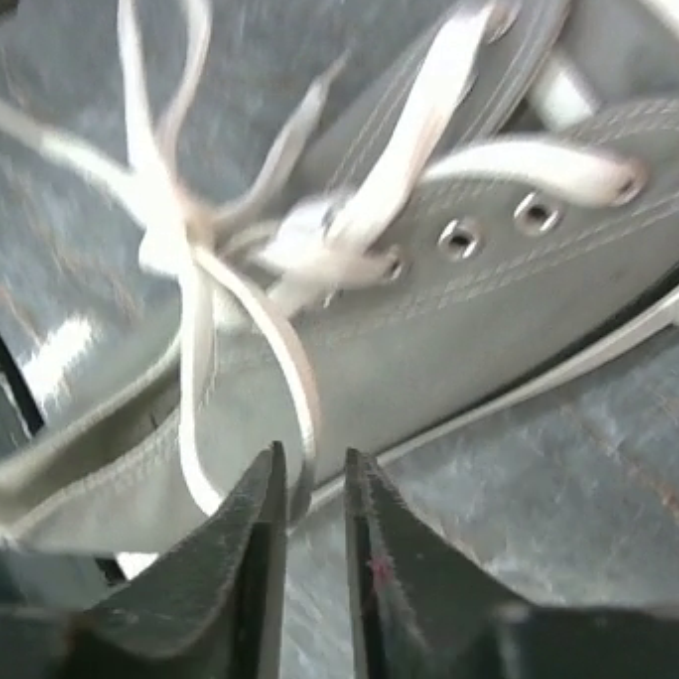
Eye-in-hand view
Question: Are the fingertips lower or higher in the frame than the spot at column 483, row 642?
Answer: Higher

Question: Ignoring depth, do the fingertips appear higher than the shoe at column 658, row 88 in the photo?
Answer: No

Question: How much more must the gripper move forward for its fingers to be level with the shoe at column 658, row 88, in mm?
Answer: 57 mm

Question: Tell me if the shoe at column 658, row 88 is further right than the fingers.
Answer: Yes

